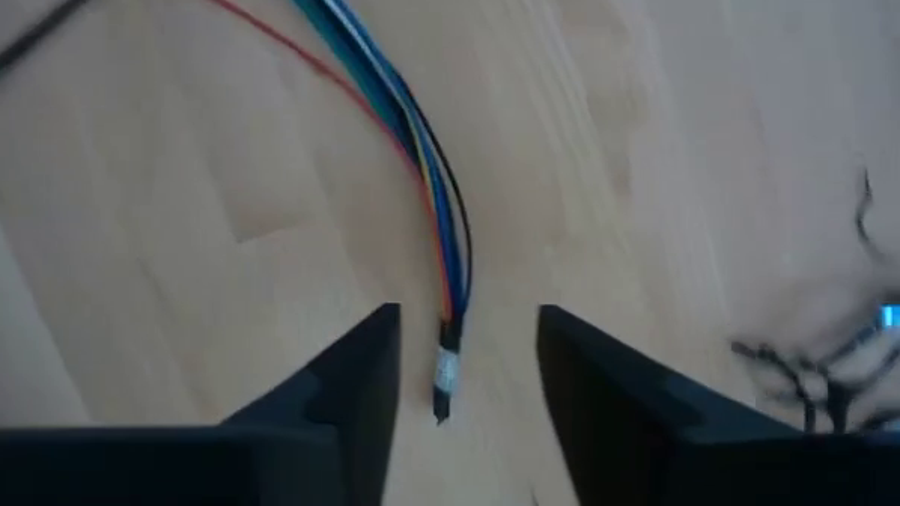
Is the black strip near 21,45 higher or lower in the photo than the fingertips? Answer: higher
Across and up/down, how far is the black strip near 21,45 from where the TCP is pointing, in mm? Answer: left: 171 mm; up: 60 mm
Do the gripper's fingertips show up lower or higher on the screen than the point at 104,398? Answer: higher
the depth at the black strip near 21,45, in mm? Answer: 194 mm
